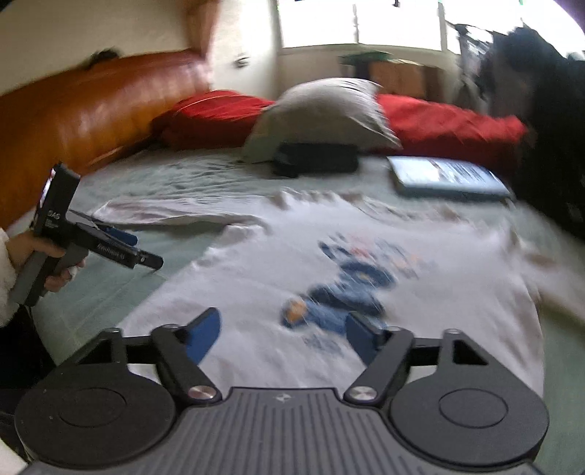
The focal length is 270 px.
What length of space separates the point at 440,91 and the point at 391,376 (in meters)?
2.001

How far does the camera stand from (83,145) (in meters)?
0.921

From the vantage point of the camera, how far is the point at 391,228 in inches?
14.71

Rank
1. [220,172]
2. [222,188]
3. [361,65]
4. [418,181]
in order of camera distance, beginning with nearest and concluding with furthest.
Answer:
[418,181], [222,188], [220,172], [361,65]

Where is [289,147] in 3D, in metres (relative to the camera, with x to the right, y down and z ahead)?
(0.016, -0.267, 0.665)

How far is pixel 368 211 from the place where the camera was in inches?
16.70

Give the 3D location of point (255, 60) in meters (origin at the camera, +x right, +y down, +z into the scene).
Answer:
(-0.250, -1.706, 2.002)

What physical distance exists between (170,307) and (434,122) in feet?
2.879

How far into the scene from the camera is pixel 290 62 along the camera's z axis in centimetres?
223.0

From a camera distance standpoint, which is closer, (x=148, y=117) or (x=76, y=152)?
(x=76, y=152)

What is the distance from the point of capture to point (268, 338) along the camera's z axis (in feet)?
0.783

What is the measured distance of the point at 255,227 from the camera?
0.403 m

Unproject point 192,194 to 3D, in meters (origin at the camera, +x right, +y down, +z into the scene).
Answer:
(-0.204, -0.128, 0.583)

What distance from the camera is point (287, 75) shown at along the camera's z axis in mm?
2315

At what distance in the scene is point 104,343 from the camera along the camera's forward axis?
0.226 feet

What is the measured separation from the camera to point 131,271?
34.7cm

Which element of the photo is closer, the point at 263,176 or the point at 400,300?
the point at 400,300

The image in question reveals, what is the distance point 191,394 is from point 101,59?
1.556 m

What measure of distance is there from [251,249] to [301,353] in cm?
17.6

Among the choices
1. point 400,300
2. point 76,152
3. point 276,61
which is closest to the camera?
point 400,300

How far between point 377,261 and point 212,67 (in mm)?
2010

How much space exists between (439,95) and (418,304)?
1832 mm

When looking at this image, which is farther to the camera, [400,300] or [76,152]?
[76,152]
